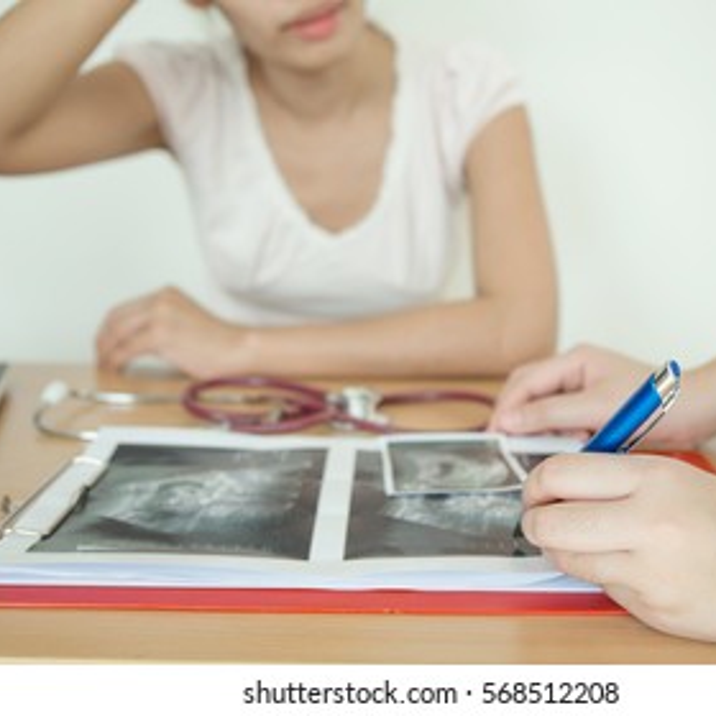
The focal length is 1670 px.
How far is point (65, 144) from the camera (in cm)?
124.1
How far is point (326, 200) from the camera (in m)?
1.400
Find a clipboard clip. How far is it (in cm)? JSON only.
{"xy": [34, 497], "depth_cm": 75.8}
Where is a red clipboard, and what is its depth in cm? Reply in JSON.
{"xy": [292, 599], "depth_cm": 66.8}
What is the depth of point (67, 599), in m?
0.663
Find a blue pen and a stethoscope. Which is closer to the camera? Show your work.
Blue pen: at (625, 425), depth ≈ 68.3 cm
Stethoscope: at (259, 407), depth ≈ 99.0 cm
Depths: 68.3 < 99.0
Closer: blue pen
